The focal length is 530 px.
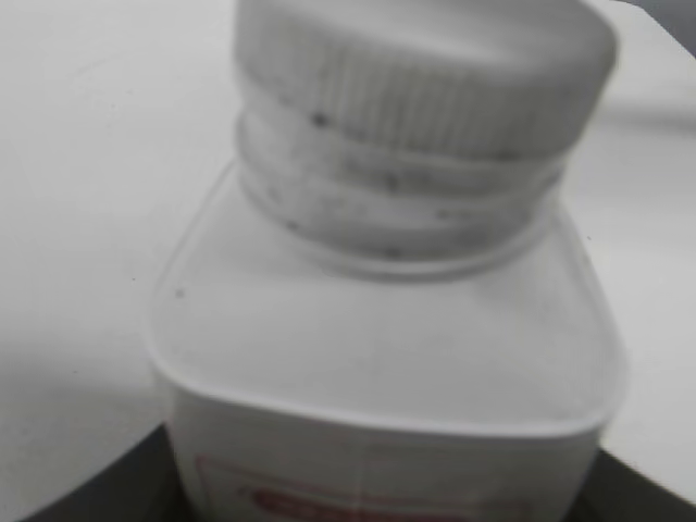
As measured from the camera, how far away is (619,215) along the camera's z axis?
234 millimetres

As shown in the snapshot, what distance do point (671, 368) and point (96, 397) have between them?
0.172 metres

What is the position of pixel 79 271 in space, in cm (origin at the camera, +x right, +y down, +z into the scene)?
(-8.4, 0.8, 16.7)

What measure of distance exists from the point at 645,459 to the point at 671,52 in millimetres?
365

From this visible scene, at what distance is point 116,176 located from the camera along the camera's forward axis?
8.05 inches

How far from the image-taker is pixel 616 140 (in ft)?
0.935

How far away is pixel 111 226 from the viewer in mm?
184

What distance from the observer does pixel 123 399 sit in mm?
138

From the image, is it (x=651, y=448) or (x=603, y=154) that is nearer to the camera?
(x=651, y=448)

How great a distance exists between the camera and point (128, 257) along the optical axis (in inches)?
6.90

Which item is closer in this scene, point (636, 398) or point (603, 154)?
point (636, 398)

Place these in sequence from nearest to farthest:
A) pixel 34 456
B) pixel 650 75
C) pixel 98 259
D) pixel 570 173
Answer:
pixel 34 456
pixel 98 259
pixel 570 173
pixel 650 75

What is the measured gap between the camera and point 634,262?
0.211m

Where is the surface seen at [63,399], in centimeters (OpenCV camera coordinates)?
(-7.2, 3.9, 13.5)

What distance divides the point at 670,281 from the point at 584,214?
42 mm

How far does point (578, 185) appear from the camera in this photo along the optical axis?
0.810 feet

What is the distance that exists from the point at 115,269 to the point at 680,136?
0.977ft
